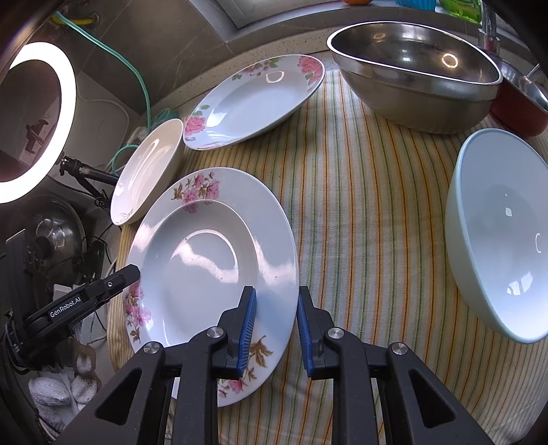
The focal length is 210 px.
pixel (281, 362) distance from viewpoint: 13 centimeters
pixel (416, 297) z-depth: 11 centimeters
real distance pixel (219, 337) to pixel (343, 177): 13 centimeters
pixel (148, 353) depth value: 6 centimeters
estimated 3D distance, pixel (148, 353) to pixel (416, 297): 14 centimeters
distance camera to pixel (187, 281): 18 centimeters
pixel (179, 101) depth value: 42 centimeters
